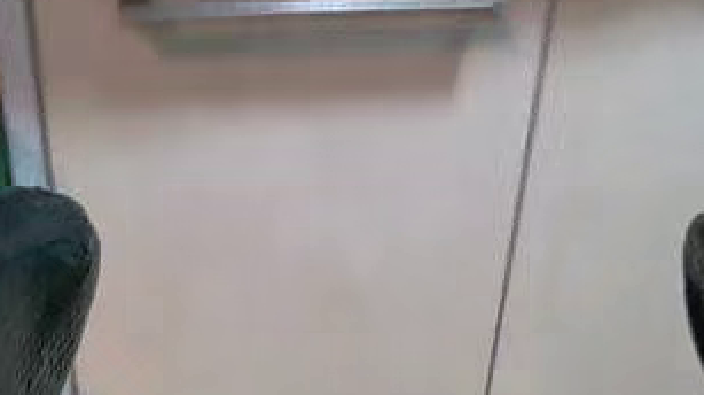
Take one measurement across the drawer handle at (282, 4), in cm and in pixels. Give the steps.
True size ≈ 20.7 cm
Edge pixels: (120, 7), (503, 1)
Size in pixels = √((503 - 120)² + (7 - 1)²) = 383 px
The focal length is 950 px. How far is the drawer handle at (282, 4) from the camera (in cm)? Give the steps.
Depth = focal length × true size / size in pixels = 950 × 20.7 / 383 = 51.3 cm
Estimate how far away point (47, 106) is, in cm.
51.7
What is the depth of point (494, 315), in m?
0.662
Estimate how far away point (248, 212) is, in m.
0.577
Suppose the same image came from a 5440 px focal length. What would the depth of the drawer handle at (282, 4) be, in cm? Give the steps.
Depth = focal length × true size / size in pixels = 5440 × 20.7 / 383 = 294.0 cm
